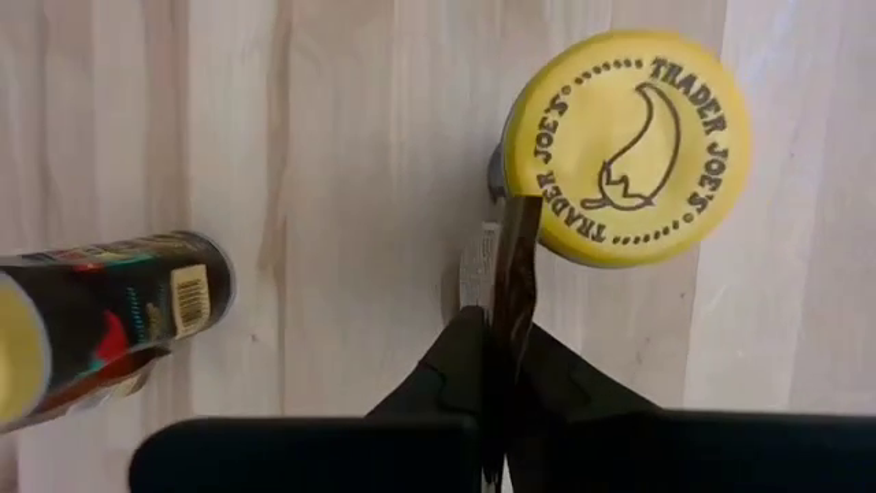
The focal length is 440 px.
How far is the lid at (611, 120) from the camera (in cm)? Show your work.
True span ≈ 4.6 cm
Opposite edges: (568, 51), (689, 245)
Span in pixels = sqrt((689 - 568)^2 + (245 - 51)^2) = 229 px
Depth = focal length * true span / span in pixels = 440 * 4.6 / 229 = 8.8 cm
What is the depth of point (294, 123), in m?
0.201
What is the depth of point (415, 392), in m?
0.064
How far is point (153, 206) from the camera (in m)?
0.208
